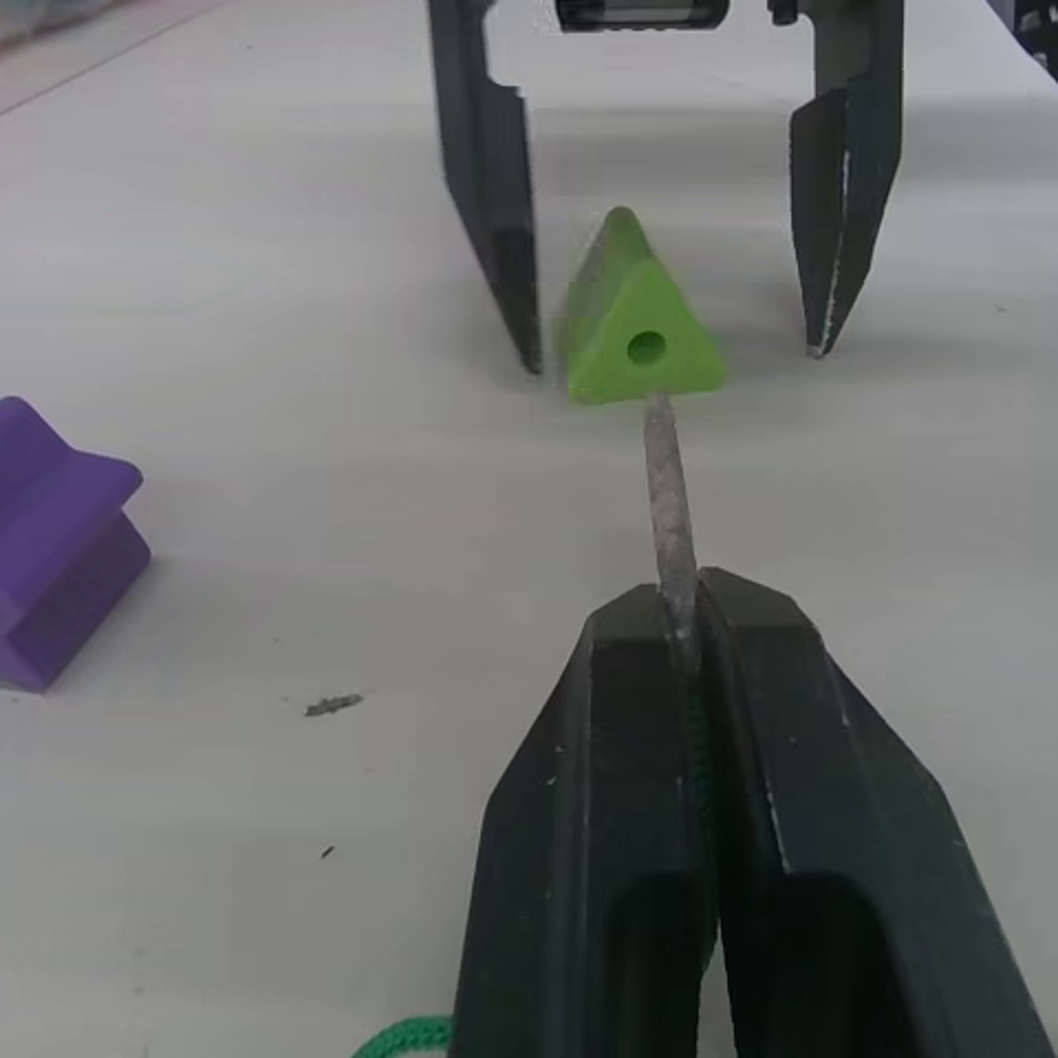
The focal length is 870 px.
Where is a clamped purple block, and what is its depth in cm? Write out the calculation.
Location: (18, 541)
Edges: (24, 404), (24, 688)
Size in pixels = 688 - 404 = 284 px
True size ≈ 4.2 cm
Depth = focal length × true size / size in pixels = 870 × 4.2 / 284 = 12.9 cm
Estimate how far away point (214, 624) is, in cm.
13.8
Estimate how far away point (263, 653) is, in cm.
13.3
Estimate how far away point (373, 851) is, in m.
0.106
